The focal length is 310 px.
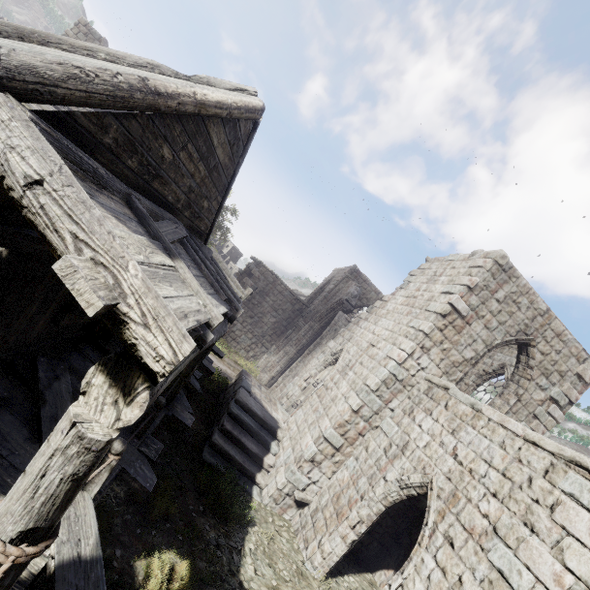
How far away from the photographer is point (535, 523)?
201 inches

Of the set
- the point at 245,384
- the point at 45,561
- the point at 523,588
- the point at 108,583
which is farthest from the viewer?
the point at 245,384

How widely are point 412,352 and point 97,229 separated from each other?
9368 millimetres

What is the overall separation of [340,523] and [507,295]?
8.59 metres

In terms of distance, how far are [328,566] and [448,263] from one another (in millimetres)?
10555

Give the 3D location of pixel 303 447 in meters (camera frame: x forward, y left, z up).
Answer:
(10.05, -0.29, -4.94)

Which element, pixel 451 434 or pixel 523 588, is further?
pixel 451 434

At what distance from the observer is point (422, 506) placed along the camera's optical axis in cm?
1024

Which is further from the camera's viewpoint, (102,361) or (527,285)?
(527,285)

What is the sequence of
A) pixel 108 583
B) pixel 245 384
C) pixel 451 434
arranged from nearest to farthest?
1. pixel 108 583
2. pixel 451 434
3. pixel 245 384

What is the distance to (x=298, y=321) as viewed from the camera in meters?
22.7

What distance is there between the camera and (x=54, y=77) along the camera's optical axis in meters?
2.74

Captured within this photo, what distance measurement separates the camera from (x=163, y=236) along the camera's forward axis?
4654 mm

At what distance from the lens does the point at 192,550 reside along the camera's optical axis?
581 cm

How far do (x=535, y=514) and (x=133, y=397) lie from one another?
6675 mm

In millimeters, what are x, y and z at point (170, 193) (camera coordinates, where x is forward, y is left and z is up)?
(6213, 2468, 2023)

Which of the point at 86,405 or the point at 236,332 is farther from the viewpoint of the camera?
the point at 236,332

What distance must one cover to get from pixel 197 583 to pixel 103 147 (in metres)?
6.59

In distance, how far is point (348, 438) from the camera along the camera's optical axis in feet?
32.0

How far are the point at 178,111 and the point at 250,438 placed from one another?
9989mm

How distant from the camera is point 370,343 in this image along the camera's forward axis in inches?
472

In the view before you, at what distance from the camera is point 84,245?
2332 millimetres

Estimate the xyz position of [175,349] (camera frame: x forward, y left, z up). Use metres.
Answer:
(2.46, 0.94, -0.43)
